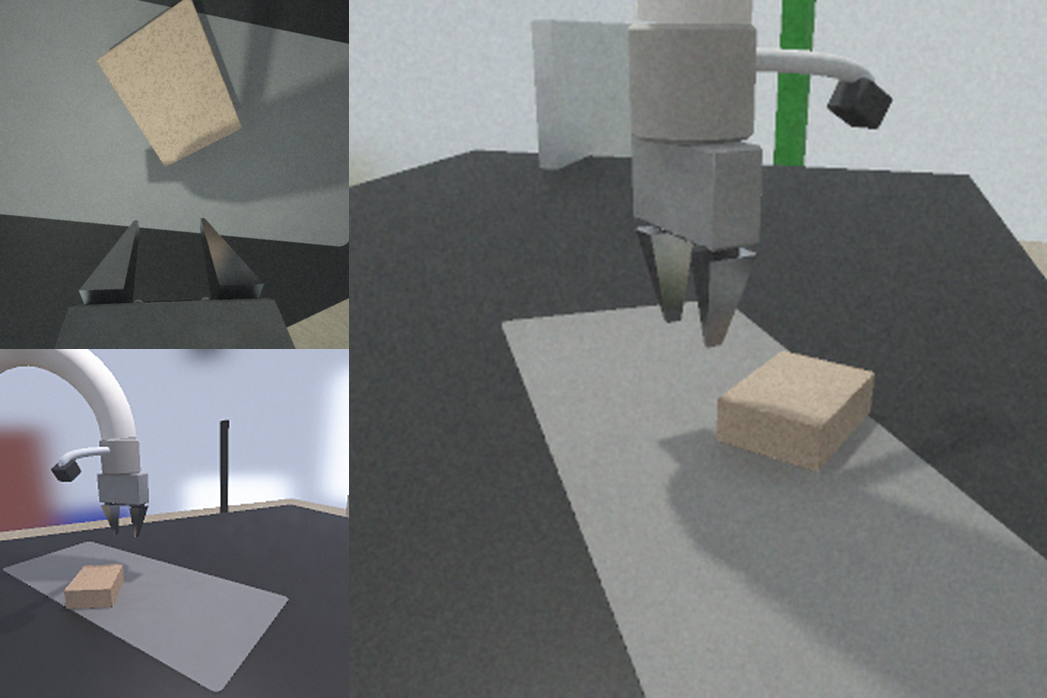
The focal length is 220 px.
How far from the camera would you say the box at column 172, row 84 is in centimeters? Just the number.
17.2
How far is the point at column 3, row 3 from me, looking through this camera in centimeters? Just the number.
16.7
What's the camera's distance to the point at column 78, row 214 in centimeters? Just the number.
27.8
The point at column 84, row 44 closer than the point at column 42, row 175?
Yep
